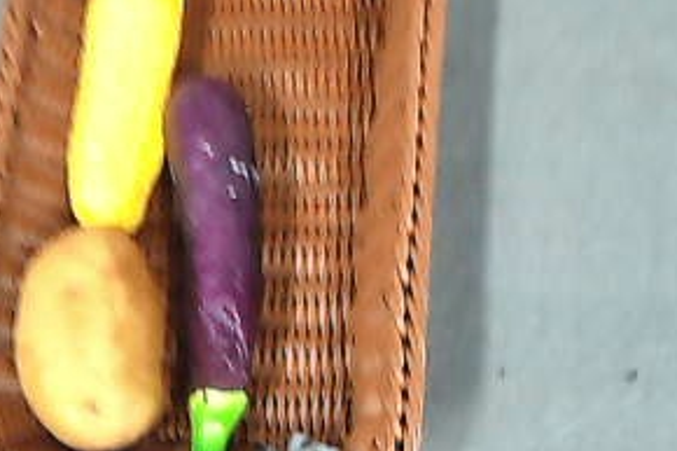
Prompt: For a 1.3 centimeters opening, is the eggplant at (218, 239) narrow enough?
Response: No.

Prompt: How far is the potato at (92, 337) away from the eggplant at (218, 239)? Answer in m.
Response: 0.065 meters or so.

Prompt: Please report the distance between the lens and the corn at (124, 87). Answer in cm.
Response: It's about 46.2 centimeters away.

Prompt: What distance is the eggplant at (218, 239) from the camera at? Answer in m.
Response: Somewhere near 0.434 meters.

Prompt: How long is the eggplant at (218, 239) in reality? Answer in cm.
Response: 15.6 centimeters or so.

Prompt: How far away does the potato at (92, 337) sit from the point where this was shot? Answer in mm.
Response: Roughly 416 millimeters from the viewpoint.

